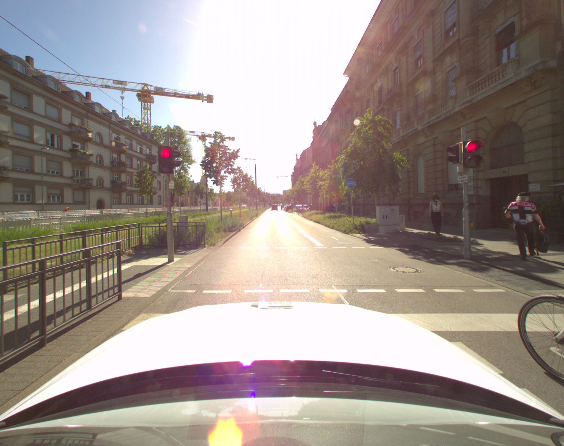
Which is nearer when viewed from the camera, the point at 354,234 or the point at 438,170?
the point at 354,234

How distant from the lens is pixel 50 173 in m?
27.6

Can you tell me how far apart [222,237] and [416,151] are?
1529cm

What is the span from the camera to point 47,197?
89.0 ft

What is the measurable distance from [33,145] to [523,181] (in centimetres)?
3946

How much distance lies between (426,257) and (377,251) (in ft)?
4.88

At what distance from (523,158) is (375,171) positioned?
621 centimetres

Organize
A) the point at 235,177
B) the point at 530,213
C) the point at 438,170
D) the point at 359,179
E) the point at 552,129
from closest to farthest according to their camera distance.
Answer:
the point at 530,213, the point at 552,129, the point at 359,179, the point at 438,170, the point at 235,177

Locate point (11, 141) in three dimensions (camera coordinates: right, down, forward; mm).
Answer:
(-26043, -7687, 22821)

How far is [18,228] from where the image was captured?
12829 mm

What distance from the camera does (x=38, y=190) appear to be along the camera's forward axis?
85.0 feet

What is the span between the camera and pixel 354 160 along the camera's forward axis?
1638 centimetres

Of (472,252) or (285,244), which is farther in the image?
(285,244)

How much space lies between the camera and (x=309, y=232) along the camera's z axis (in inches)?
607

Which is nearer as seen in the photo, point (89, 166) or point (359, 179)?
point (359, 179)

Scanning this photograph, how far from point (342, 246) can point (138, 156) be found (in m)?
47.9

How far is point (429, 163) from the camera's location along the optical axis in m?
17.3

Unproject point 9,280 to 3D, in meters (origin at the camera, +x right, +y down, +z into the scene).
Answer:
(-5.49, 1.14, 4.97)

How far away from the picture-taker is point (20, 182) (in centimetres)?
2392

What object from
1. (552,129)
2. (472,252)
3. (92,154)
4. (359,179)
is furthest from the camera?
(92,154)

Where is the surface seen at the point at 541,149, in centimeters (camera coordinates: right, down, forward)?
(997, -282, 1027)

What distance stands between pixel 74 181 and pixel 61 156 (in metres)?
3.60

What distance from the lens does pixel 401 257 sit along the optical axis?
784 cm
